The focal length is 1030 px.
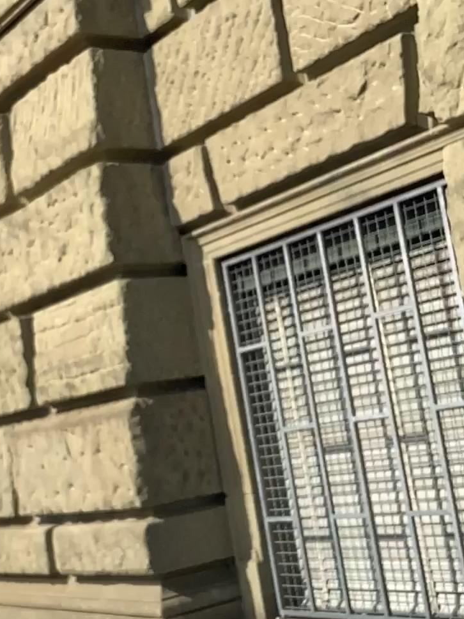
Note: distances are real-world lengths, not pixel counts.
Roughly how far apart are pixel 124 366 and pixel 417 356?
1.23 metres

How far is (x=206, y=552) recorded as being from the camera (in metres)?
4.30

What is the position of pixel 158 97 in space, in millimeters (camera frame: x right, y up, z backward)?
(-314, 900, -4399)

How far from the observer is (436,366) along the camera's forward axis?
3.69m

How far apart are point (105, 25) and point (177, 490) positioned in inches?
78.9

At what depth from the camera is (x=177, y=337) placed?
435 centimetres

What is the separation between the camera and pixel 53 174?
458cm

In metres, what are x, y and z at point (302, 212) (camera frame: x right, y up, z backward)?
(0.26, 0.36, -3.89)

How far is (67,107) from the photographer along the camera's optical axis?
451 cm

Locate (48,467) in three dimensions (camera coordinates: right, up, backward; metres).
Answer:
(-0.83, -0.71, -4.61)

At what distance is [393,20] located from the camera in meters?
3.43

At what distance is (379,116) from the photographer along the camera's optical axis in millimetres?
3517

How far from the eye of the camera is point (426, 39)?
2.99 meters

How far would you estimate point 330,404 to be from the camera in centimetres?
412
